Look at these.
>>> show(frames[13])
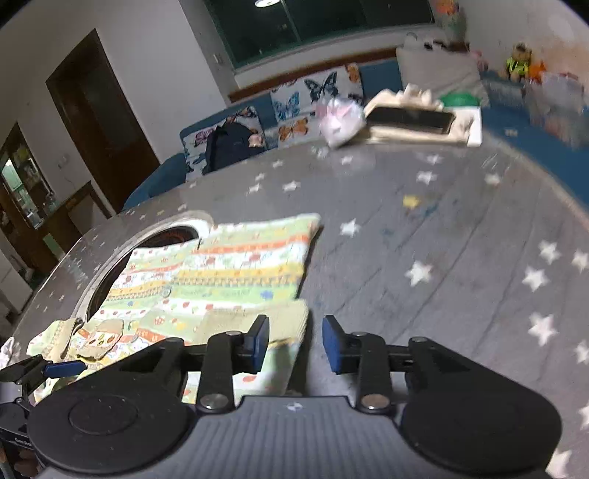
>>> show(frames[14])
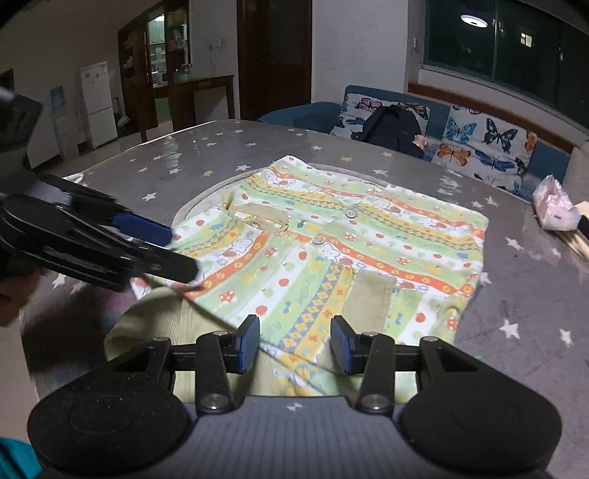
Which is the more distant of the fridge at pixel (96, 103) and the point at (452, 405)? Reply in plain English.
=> As for the fridge at pixel (96, 103) and the point at (452, 405), the farther away is the fridge at pixel (96, 103).
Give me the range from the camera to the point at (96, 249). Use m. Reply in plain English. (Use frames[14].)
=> The picture puts the point at (96, 249) at a depth of 0.1 m.
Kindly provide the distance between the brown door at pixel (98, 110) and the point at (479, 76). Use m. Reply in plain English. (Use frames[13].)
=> The Euclidean distance from the brown door at pixel (98, 110) to the point at (479, 76) measures 3.3 m.
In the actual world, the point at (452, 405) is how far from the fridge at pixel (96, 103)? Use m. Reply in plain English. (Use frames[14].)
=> distance from the point at (452, 405) to the fridge at pixel (96, 103) is roughly 4.9 m
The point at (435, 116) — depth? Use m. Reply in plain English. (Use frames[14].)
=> The depth of the point at (435, 116) is 1.4 m.
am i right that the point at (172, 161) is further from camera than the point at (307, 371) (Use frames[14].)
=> Yes
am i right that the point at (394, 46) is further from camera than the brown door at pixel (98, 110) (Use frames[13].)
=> No
